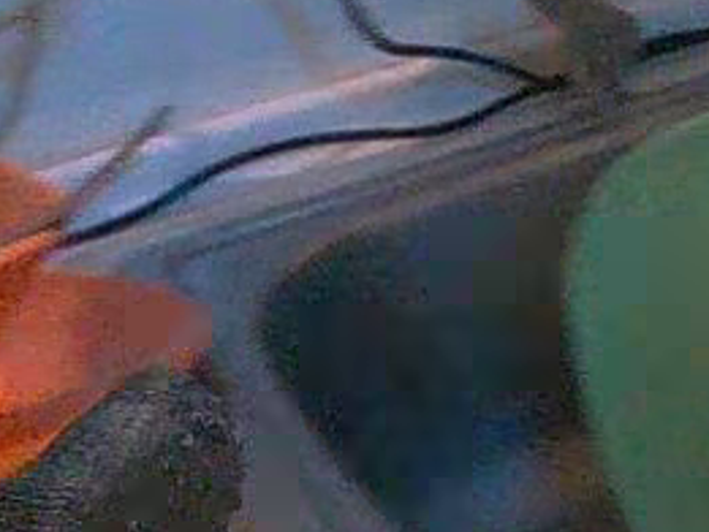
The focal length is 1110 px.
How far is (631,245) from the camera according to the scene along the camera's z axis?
15.45 inches

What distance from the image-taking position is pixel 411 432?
1.619 feet

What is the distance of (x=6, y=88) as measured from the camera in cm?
52.5

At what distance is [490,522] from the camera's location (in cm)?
50.7

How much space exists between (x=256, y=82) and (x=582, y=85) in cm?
16.5

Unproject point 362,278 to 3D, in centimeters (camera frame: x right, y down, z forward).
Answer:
(0.4, 0.7, 49.0)

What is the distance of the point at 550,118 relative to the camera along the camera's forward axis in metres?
0.562

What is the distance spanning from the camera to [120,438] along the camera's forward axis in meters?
0.084

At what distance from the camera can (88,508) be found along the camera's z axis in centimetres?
7.5

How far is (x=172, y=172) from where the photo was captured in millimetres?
560

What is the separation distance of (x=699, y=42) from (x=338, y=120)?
22.1 centimetres

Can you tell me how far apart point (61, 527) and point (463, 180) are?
17.93 inches

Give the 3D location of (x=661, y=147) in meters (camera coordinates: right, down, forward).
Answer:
(0.106, -0.040, 0.373)

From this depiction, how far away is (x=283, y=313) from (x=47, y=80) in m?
0.177

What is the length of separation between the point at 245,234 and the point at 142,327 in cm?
11.5

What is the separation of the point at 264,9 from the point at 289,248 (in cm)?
14.1

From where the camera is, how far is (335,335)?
0.466 metres

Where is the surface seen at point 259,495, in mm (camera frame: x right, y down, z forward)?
(-25, 62, 292)
